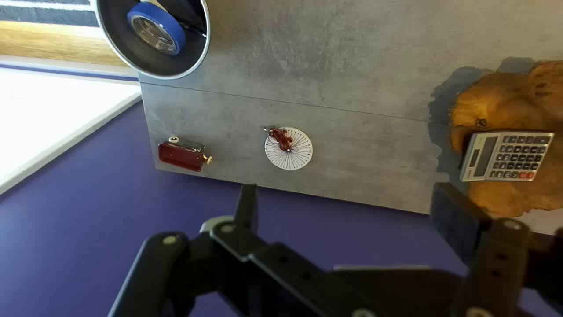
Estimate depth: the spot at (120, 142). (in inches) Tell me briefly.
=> Along the camera's viewing axis, the spot at (120, 142) is 35.1 in out.
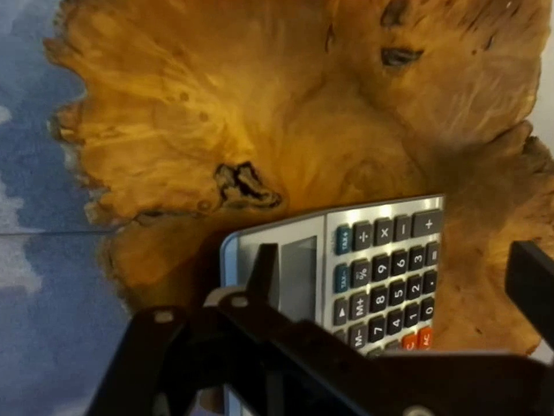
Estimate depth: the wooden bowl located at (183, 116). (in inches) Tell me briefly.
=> Along the camera's viewing axis, the wooden bowl located at (183, 116) is 5.8 in out.
